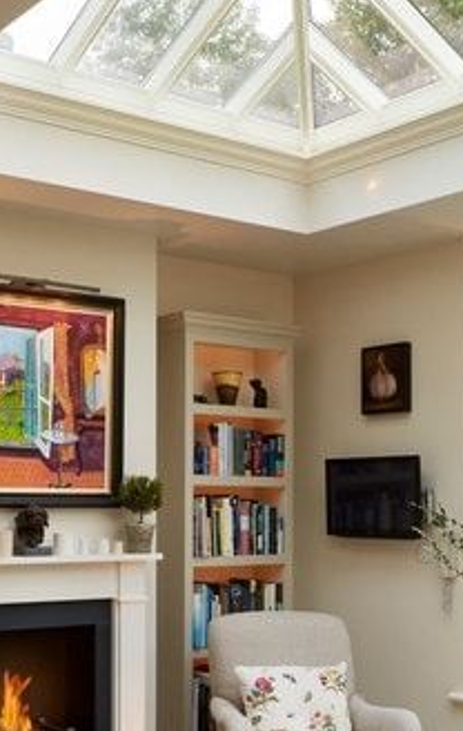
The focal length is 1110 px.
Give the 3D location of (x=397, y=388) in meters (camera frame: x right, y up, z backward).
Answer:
(0.85, -0.13, -5.79)

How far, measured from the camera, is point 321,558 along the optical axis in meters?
6.12

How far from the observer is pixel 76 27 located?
14.6 ft

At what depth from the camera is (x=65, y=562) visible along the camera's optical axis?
4924 mm

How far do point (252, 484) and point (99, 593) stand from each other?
1290mm

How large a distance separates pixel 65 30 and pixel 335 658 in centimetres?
293

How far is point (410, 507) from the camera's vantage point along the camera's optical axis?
559 cm

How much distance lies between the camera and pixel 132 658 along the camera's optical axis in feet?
16.8

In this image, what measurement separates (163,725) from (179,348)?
199cm

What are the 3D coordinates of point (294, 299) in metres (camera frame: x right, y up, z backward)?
(0.36, 0.37, -6.54)

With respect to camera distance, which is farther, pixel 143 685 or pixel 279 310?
pixel 279 310

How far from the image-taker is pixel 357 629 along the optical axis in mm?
5861

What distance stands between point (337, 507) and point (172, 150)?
6.88ft

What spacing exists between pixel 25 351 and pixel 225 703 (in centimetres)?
181

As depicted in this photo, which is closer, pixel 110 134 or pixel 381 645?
pixel 110 134

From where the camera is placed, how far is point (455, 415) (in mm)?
5516

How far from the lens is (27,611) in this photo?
16.0ft

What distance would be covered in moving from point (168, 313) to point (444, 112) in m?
1.87

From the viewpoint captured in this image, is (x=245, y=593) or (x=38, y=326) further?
(x=245, y=593)

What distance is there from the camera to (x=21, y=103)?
4532 millimetres

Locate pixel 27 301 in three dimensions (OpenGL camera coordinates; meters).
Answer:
(-0.92, 0.28, -5.05)
